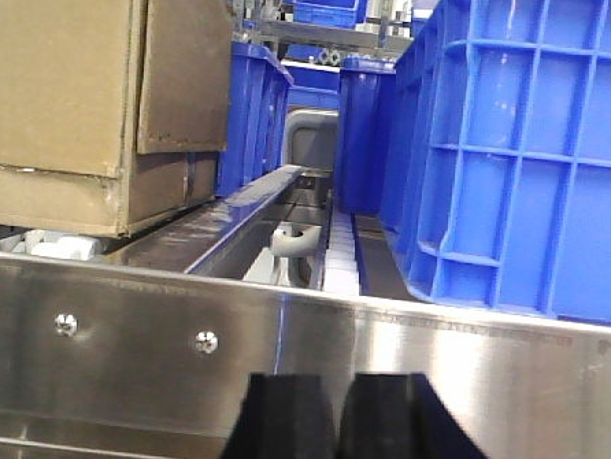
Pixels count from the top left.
- What's the range from the camera to the ribbed blue crate seen at x=596, y=152? No need to be exact. Write numbers in words.
- thirteen inches
- How far is point x=466, y=196 from me, looking through this camera? No need to be exact. Write numbers in words.
- thirteen inches
- Please report the distance between the lens and the steel lip seen at x=447, y=384. No need to be exact. Write numbers in words.
- eleven inches
- Which has the larger distance to the camera, point x=265, y=206 or point x=340, y=299?
- point x=265, y=206
- Could you work out the distance between the ribbed blue crate seen at x=596, y=152 and the steel lip seen at x=447, y=384? No need to be exact. Write numbers in words.
- five inches
